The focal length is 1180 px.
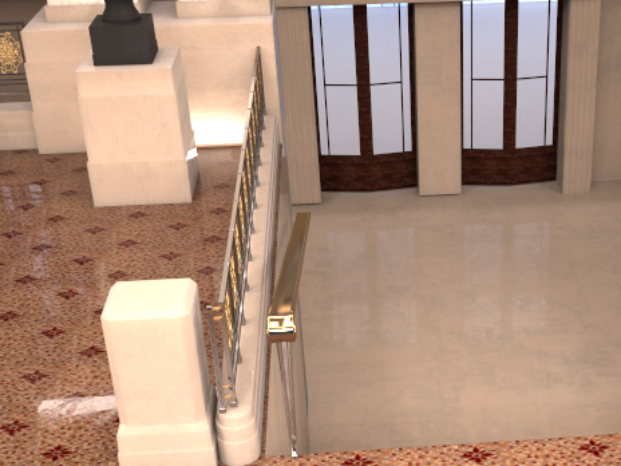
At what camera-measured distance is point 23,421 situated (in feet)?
20.0

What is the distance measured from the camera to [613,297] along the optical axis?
14049 mm

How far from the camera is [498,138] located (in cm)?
1761

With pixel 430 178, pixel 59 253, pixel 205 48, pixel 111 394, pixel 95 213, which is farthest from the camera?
pixel 430 178

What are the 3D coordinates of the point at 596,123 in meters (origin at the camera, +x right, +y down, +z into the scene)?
(4.22, -1.62, 17.68)

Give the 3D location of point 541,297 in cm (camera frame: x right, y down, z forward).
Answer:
(278, 75, 1417)

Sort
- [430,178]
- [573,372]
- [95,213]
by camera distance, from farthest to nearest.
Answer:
[430,178], [573,372], [95,213]

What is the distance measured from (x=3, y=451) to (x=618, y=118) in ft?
44.5

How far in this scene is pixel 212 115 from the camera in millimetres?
10123

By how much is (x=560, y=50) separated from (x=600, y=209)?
2.32 meters

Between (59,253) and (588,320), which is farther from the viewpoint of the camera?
(588,320)

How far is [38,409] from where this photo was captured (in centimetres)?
620

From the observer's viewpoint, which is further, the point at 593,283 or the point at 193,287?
the point at 593,283

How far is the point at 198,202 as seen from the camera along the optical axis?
353 inches

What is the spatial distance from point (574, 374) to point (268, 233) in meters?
5.68

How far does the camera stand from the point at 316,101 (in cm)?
1753

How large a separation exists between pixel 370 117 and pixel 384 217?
4.96ft

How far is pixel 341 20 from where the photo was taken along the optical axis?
56.0ft

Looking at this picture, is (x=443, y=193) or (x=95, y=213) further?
(x=443, y=193)

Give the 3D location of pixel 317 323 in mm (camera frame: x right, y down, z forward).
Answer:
(80, 1042, 13891)

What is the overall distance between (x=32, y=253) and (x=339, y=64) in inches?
381

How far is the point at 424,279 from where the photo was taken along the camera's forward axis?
14898mm

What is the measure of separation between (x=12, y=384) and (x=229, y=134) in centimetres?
415
